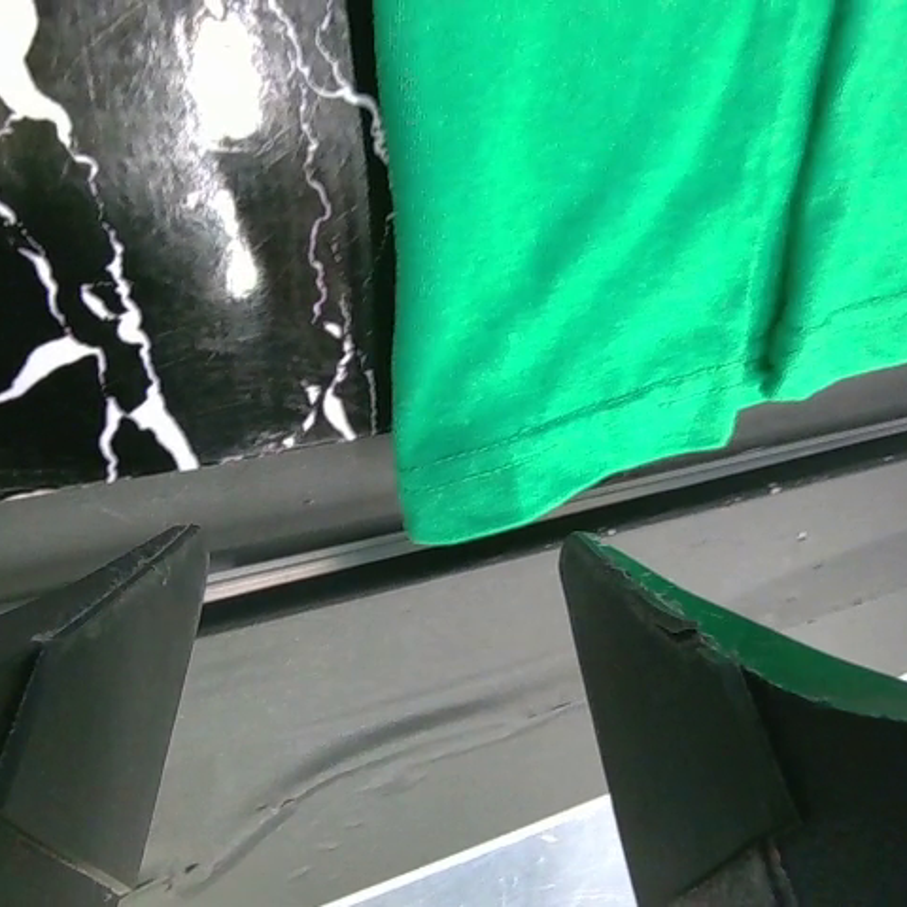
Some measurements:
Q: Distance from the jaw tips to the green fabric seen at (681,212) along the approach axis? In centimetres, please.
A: 6.2
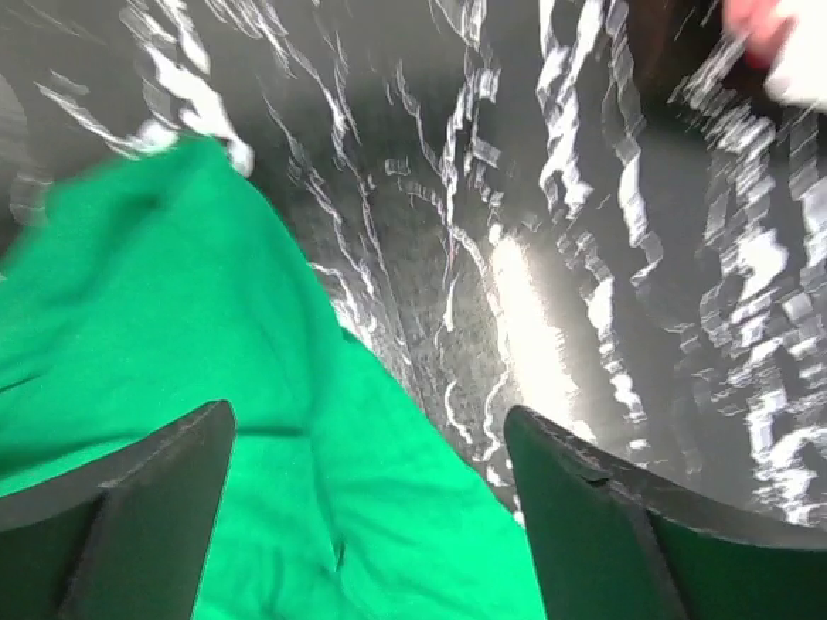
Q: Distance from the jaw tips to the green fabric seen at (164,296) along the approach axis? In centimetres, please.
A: 11.0
